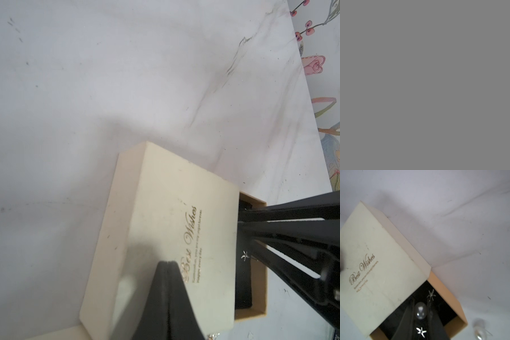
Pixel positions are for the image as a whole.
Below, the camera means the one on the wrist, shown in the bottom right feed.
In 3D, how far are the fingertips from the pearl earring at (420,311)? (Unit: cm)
0.8
